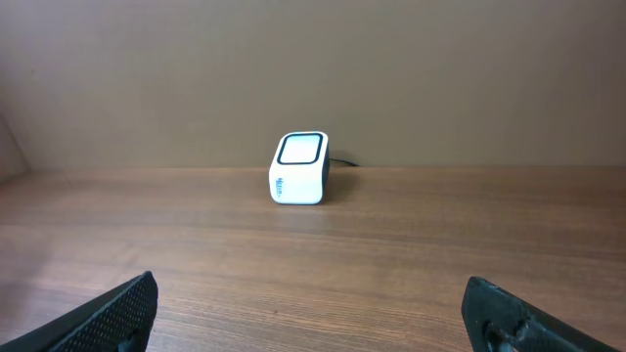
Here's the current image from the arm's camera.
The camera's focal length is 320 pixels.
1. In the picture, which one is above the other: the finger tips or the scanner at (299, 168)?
In the picture, the scanner at (299, 168) is above the finger tips.
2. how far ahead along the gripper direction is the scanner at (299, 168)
Around 0.398m to go.
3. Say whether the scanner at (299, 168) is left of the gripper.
Yes.
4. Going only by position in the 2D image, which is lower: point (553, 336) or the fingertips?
In the 2D image, point (553, 336) appears lower than the fingertips.
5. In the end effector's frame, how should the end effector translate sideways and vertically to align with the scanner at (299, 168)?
Move 0.019m left and 0.132m down.
